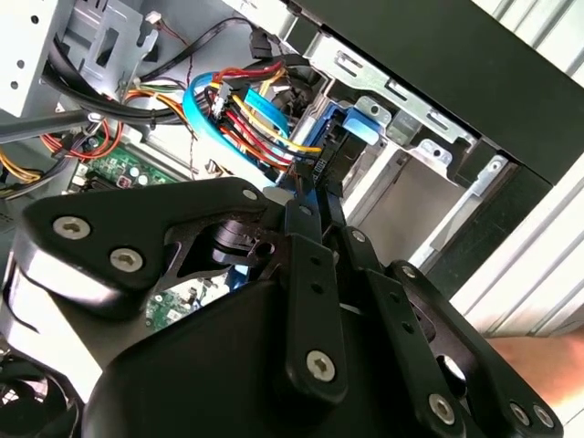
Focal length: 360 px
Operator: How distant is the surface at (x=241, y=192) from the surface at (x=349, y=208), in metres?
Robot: I get 0.087 metres.
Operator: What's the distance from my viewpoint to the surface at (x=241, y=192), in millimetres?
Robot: Maybe 110 millimetres.
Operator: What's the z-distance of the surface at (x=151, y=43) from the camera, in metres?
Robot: 0.250 metres from the camera.
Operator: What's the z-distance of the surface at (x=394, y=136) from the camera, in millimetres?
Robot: The surface at (x=394, y=136) sits about 172 millimetres away.
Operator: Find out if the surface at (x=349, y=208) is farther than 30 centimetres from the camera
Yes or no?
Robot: No
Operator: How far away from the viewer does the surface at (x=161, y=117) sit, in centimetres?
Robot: 26.8 centimetres from the camera.
